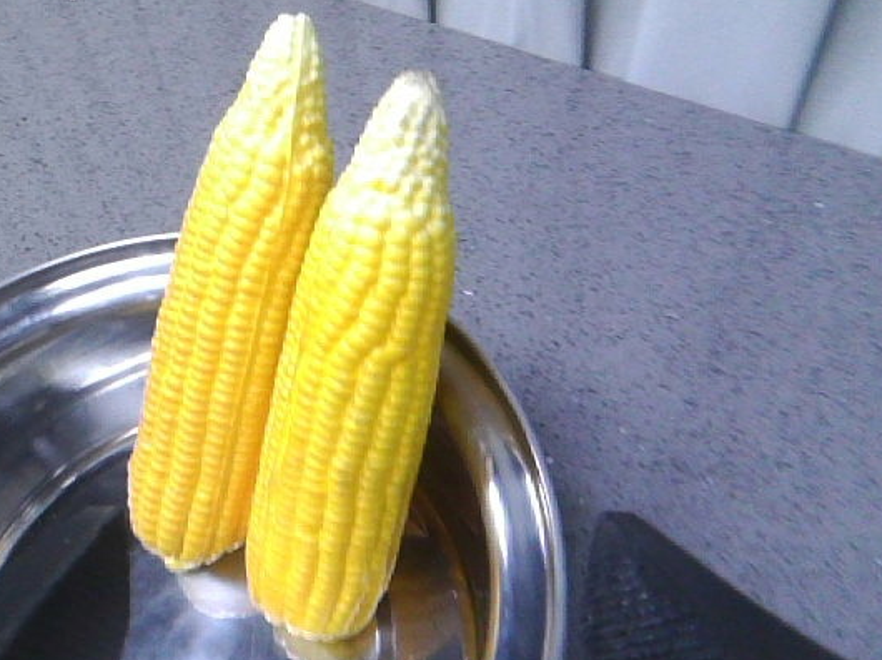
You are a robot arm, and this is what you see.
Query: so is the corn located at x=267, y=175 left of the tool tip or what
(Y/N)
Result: Y.
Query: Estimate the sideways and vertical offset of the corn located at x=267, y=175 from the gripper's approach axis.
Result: Left by 0.027 metres; up by 0.037 metres.
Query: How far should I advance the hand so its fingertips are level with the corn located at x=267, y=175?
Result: Approximately 0.137 metres.
